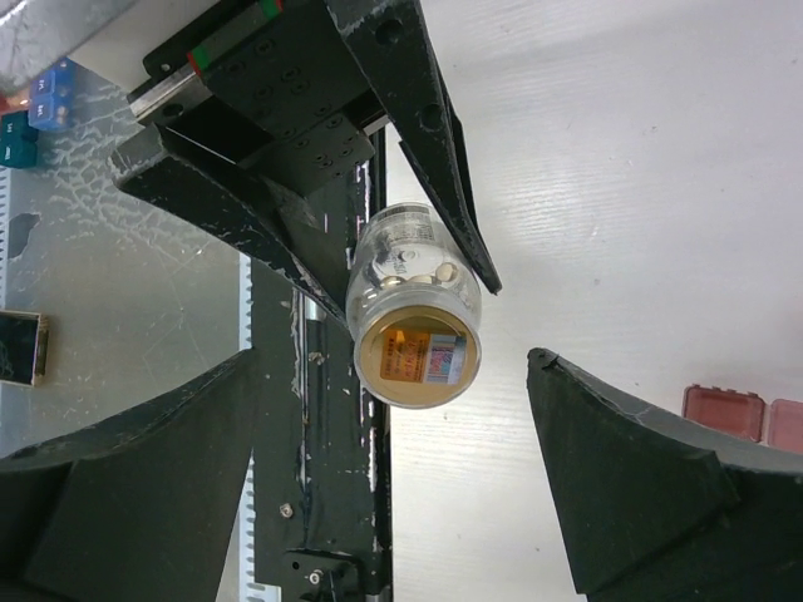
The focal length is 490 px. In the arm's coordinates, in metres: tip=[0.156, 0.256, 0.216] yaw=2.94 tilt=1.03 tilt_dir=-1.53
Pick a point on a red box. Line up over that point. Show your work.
Red box: at (732, 413)
Where the gripper would land: (395, 357)
Offset right in the picture ≈ 0.129 m
Offset up in the picture ≈ -0.033 m
Picture right, in the arm's axes = (cos(yaw), sin(yaw)) = (cos(2.94), sin(2.94)) = (-0.980, 0.200)
Picture up, in the arm's axes = (-sin(yaw), cos(yaw)) = (-0.200, -0.980)
Move = offset right * picture right + offset up * picture up = 0.129 * (-0.980, 0.200) + (-0.033) * (-0.200, -0.980) = (-0.120, 0.058) m
New position = tip + move = (0.156, 0.256) + (-0.120, 0.058) = (0.036, 0.314) m
Length of the move = sqrt((-0.120)^2 + 0.058^2) = 0.133 m
Lined up to begin with (within 0.02 m)? 0.133 >= 0.02, so no
